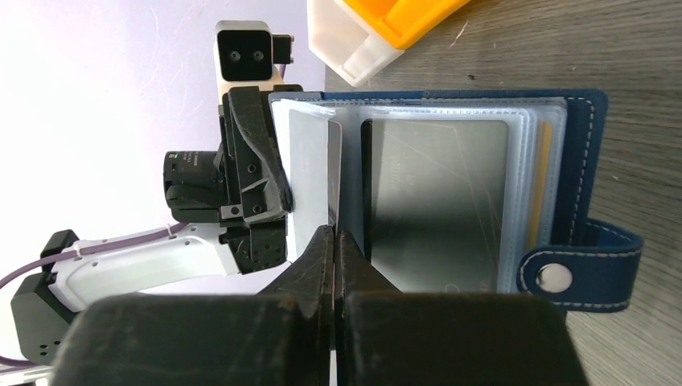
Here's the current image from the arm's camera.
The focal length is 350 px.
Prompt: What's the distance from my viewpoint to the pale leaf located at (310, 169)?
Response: About 159 millimeters.

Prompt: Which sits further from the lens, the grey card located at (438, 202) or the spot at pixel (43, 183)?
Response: The spot at pixel (43, 183).

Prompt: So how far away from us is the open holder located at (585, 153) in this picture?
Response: About 101 millimeters.

